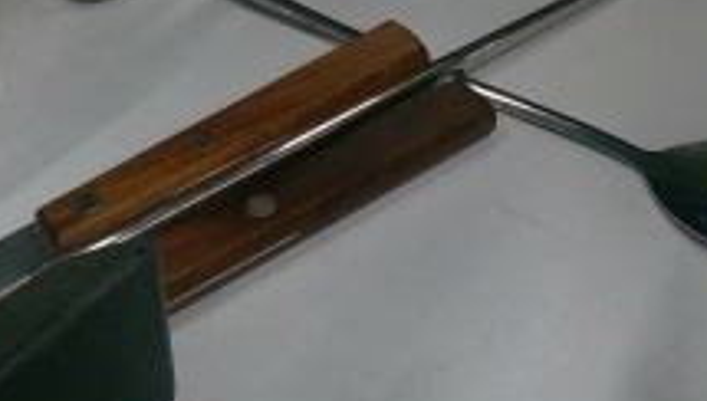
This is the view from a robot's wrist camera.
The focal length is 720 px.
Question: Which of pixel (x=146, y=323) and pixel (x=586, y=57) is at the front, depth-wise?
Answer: Pixel (x=146, y=323), by the look of it.

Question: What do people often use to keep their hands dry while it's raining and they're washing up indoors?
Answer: Rubber gloves

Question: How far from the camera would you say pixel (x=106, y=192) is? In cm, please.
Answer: The camera is 15.8 centimeters from pixel (x=106, y=192).

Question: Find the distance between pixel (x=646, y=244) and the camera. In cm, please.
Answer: Its depth is about 15.6 centimeters.

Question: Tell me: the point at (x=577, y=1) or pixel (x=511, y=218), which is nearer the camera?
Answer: Pixel (x=511, y=218), by the look of it.

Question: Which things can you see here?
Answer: Two wooden handles with rivets, a thin metal rod, a dark spoon-like utensil, a dark flat-sided piece

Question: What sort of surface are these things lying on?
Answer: A plain, pale grey or white surface

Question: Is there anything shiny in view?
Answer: Yes, some of the metal is catching the light.

